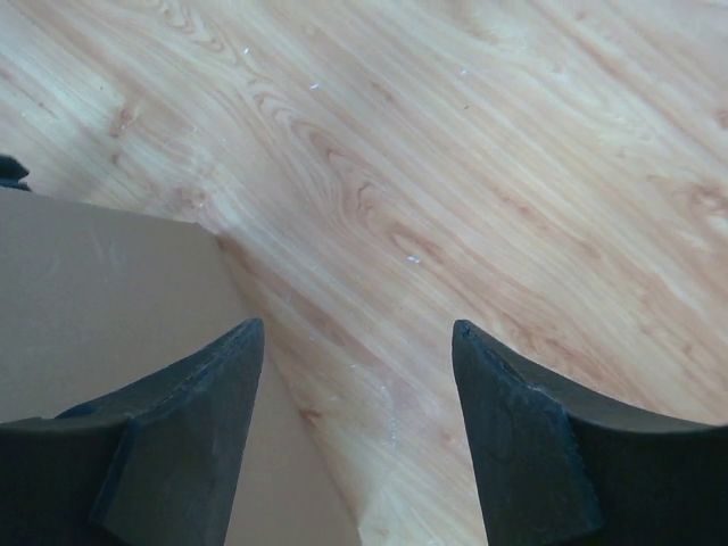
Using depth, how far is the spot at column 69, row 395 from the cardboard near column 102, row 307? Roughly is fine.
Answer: 4 cm
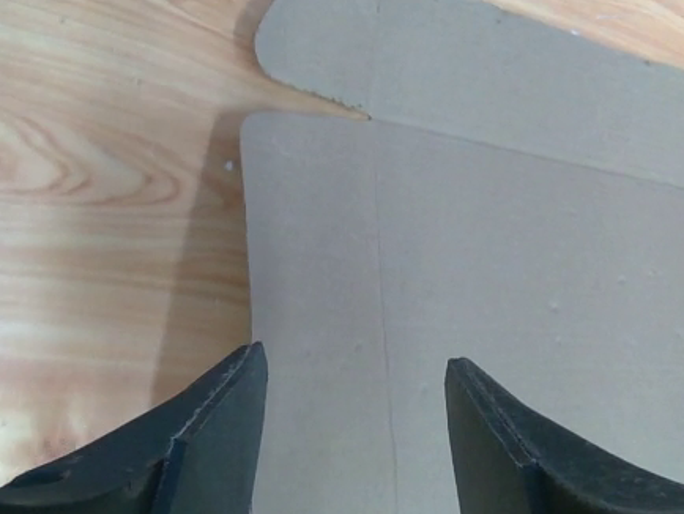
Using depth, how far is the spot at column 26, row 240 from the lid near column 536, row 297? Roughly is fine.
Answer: 20 cm
